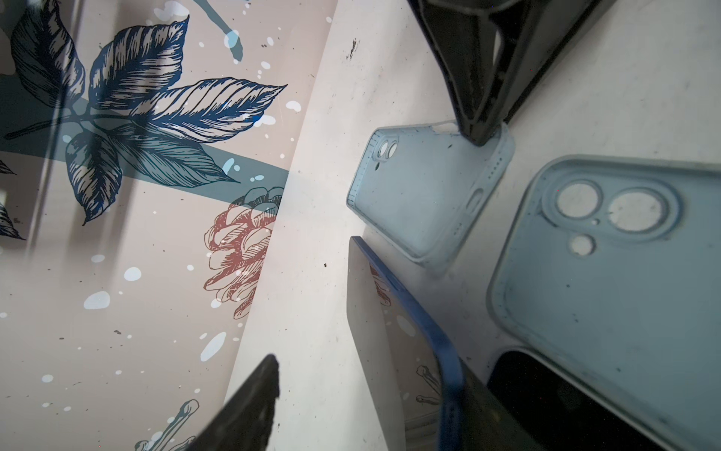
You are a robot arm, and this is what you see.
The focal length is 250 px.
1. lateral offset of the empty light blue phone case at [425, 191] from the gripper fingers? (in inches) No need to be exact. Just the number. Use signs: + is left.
-2
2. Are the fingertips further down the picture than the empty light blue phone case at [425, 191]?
yes
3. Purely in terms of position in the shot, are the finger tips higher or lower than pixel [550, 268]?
lower
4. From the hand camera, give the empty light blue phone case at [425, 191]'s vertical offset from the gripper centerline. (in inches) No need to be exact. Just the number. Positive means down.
-1
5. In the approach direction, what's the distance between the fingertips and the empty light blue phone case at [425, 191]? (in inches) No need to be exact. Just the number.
4
